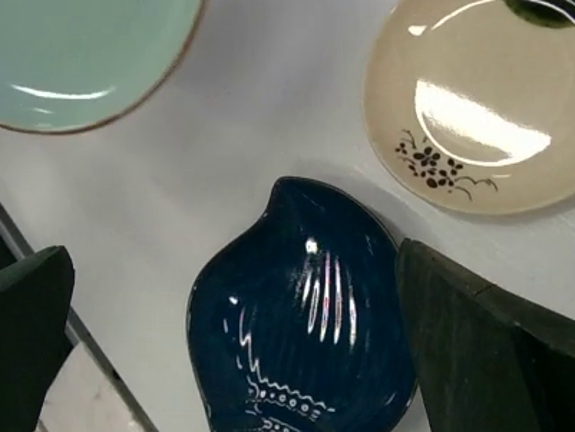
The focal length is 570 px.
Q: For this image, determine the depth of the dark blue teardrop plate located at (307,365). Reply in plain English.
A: About 34.6cm.
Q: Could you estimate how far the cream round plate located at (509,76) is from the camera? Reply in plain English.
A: Depth: 31.7cm.
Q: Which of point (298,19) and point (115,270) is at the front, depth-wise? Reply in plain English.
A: It looks like point (298,19) is nearer.
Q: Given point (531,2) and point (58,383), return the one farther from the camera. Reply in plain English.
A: Point (58,383), by depth.
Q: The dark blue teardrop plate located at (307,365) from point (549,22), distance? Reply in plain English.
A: My estimate is 23.6cm.
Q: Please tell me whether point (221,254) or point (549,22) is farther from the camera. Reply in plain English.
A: My answer is point (221,254).
